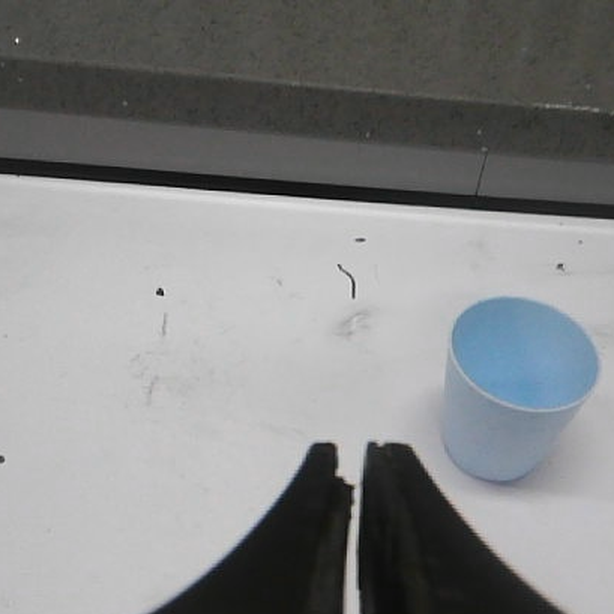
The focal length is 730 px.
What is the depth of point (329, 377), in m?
0.449
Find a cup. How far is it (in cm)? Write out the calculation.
Position in the image: (523, 364)
Endpoints: (506, 481), (532, 301)
Size in the image = √((532 - 506)² + (481 - 301)²) = 182 px
Actual size ≈ 9.9 cm
Depth = focal length · actual size / size in the image = 730 · 9.9 / 182 = 39.7 cm
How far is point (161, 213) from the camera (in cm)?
53.7
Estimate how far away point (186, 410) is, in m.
0.421
